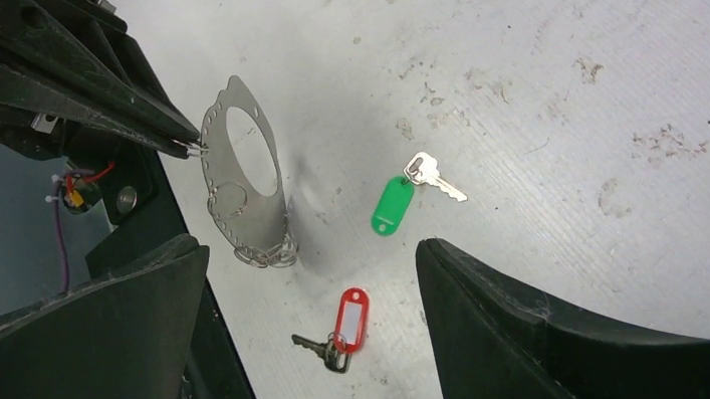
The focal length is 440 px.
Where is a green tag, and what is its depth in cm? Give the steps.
Pixel: (397, 197)
Edges: (378, 233), (406, 178)
Span in the image = sqrt((406 - 378)**2 + (233 - 178)**2) = 62 px
Real span ~ 4.8 cm
Distance from the camera = focal length * real span / span in the image = 440 * 4.8 / 62 = 34.1 cm
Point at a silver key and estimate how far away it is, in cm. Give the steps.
Pixel: (420, 172)
Edges: (411, 159), (461, 201)
Span in the image = sqrt((461 - 411)**2 + (201 - 159)**2) = 65 px
Real span ~ 5.0 cm
Distance from the camera = focal length * real span / span in the image = 440 * 5.0 / 65 = 33.8 cm
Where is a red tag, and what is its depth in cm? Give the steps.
Pixel: (351, 318)
Edges: (345, 353), (357, 287)
Span in the image = sqrt((357 - 345)**2 + (353 - 287)**2) = 67 px
Real span ~ 4.9 cm
Distance from the camera = focal length * real span / span in the image = 440 * 4.9 / 67 = 32.2 cm
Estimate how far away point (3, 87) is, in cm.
17.8
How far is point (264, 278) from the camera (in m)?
0.382
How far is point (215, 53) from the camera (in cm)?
47.3
